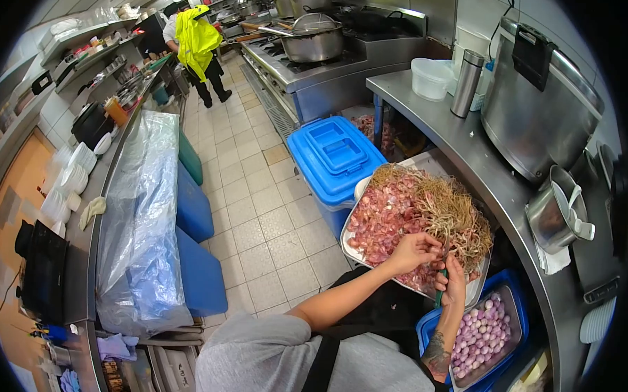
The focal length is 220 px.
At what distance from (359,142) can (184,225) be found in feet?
3.339

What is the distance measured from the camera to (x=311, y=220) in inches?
53.54

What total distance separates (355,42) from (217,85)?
2.306 meters

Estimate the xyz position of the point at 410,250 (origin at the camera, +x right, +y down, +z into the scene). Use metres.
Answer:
(0.202, 0.110, 0.403)

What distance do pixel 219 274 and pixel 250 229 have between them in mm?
376

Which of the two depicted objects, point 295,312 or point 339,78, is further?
point 339,78

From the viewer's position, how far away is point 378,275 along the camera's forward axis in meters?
0.384

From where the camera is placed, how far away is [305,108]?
39.15 inches

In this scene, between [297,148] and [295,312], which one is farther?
[297,148]

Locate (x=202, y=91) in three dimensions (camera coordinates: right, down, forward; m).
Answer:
(-1.511, -1.490, 2.421)

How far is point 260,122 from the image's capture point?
6.897 ft

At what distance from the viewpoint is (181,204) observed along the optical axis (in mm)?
1101

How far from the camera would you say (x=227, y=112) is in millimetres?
2383

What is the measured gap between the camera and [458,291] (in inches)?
13.75

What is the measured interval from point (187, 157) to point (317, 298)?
1527mm

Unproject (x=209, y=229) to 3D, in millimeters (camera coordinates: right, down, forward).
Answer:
(-732, 228, 1371)

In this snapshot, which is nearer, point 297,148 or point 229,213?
point 297,148

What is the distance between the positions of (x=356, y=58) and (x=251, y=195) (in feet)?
3.888

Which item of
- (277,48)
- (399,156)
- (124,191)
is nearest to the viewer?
(124,191)

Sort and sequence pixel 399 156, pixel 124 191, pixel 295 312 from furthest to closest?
pixel 399 156 > pixel 124 191 > pixel 295 312

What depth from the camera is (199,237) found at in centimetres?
120.2

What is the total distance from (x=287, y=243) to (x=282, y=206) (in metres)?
0.291

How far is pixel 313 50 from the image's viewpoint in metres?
0.906
